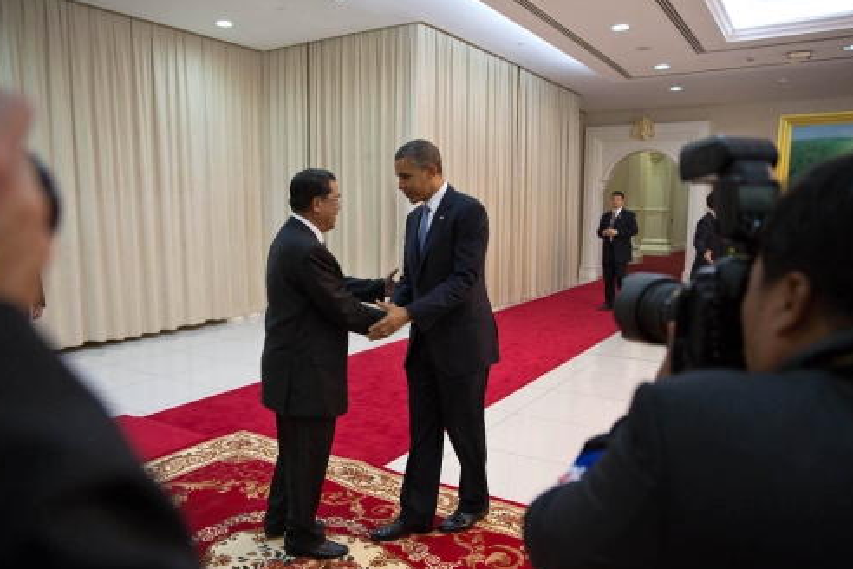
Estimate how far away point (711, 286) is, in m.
0.876
